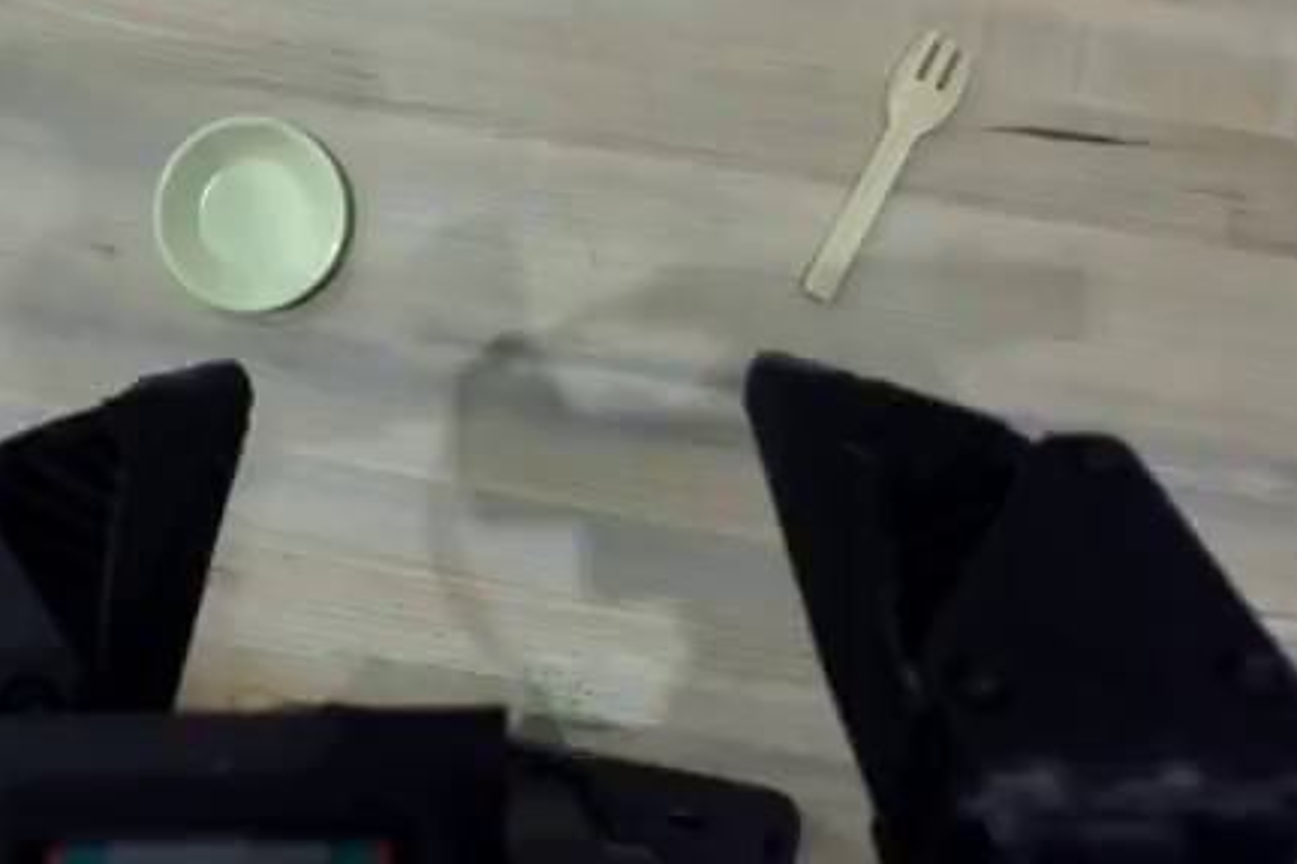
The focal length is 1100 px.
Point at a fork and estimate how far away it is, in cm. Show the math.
Pixel: (934, 67)
Edge pixels: (806, 271), (953, 43)
Size in pixels = √((953 - 806)² + (271 - 43)²) = 271 px
Real size ≈ 10.6 cm
Depth = focal length · real size / size in pixels = 1100 · 10.6 / 271 = 43.0 cm
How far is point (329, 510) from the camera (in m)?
0.453
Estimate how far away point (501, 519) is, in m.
0.448
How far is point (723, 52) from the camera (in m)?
0.441
